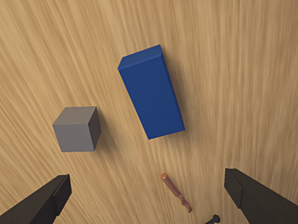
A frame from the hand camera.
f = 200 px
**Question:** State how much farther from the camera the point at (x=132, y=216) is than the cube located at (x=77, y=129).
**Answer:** I'd say 3.7 inches.

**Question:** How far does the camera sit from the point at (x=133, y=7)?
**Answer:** Its depth is about 4.9 inches.

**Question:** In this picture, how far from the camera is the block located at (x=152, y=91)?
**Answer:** It's 4.9 inches away.

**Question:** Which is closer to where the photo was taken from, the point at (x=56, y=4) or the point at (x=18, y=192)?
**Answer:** The closer one is the point at (x=56, y=4).

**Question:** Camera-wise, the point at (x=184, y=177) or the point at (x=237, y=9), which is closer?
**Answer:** It's the point at (x=237, y=9).

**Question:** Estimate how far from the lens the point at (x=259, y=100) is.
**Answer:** Its depth is about 6.2 inches.

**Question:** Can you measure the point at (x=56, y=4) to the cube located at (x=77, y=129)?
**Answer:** About 3.2 inches apart.

